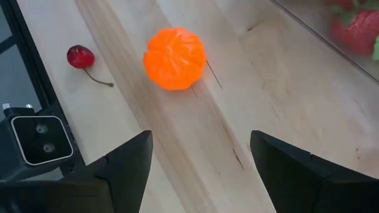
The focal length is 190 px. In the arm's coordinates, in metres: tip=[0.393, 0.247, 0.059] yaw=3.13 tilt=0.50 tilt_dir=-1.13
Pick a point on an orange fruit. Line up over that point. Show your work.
Orange fruit: at (174, 58)
Going straight down, the gripper lands at: (217, 133)
Offset right in the picture ≈ -0.028 m
Offset up in the picture ≈ 0.056 m
Picture right, in the arm's axes = (cos(yaw), sin(yaw)) = (cos(3.13), sin(3.13)) = (-1.000, 0.012)
Picture up, in the arm's axes = (-sin(yaw), cos(yaw)) = (-0.012, -1.000)
Move = offset right · picture right + offset up · picture up = -0.028 · (-1.000, 0.012) + 0.056 · (-0.012, -1.000) = (0.027, -0.056) m
Goal = tip + move = (0.393, 0.247) + (0.027, -0.056) = (0.420, 0.191) m
Distance to move = √(0.027² + (-0.056)²) = 0.062 m
Already lined up (within 0.02 m)? 0.062 ≥ 0.02, so no
